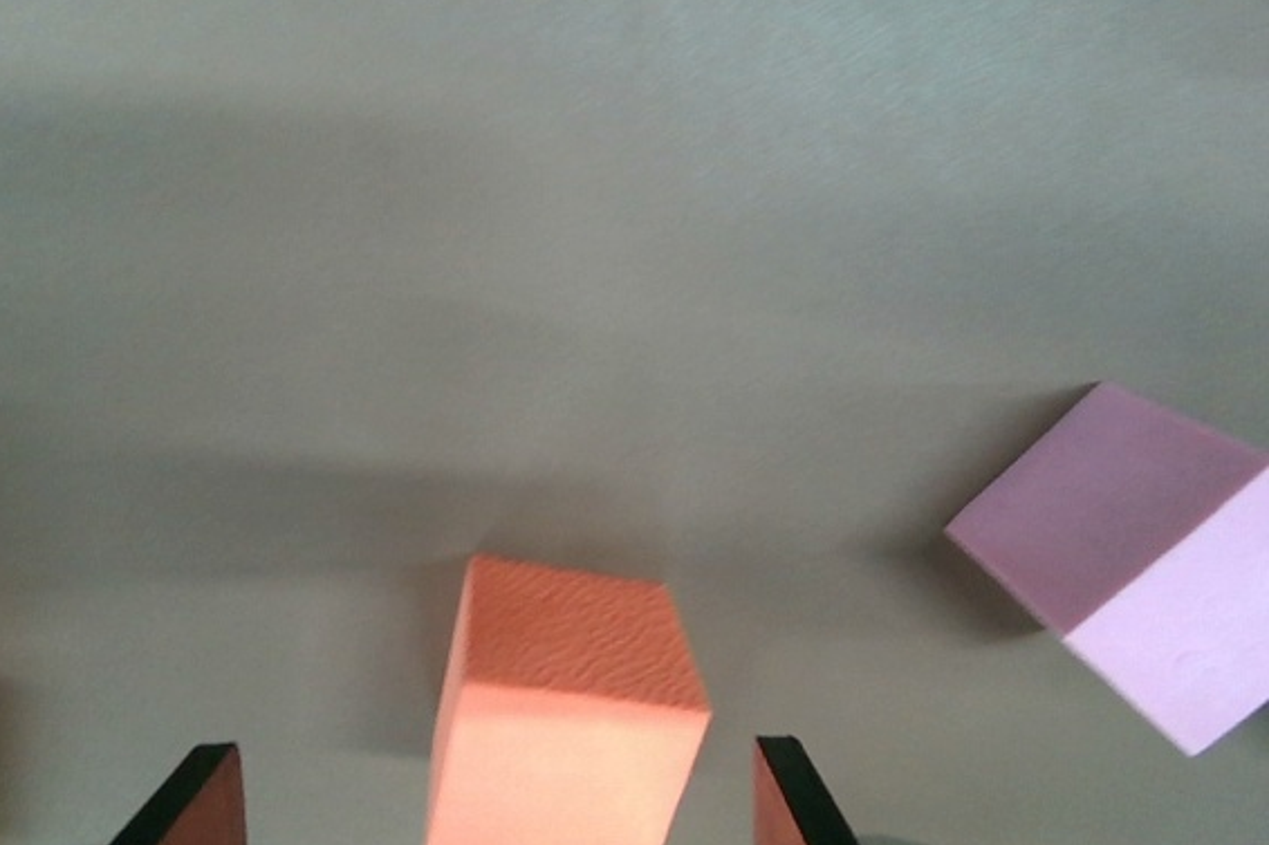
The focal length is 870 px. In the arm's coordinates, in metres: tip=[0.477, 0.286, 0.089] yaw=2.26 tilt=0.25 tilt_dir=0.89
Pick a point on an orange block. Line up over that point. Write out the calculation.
Orange block: at (575, 713)
Spot straight below the gripper: (498, 531)
Error right in the picture ≈ 0.017 m
Error up in the picture ≈ -0.019 m
Picture right, in the arm's axes = (cos(yaw), sin(yaw)) = (cos(2.26), sin(2.26)) = (-0.636, 0.772)
Picture up, in the arm's axes = (-sin(yaw), cos(yaw)) = (-0.772, -0.636)
Move = error right × picture right + error up × picture up = 0.017 × (-0.636, 0.772) + (-0.019) × (-0.772, -0.636) = (0.004, 0.025) m
Target = tip + move = (0.477, 0.286) + (0.004, 0.025) = (0.481, 0.311) m
Distance to move = √(0.004² + 0.025²) = 0.025 m
Lined up before moving (within 0.02 m)? 0.025 ≥ 0.02, so no
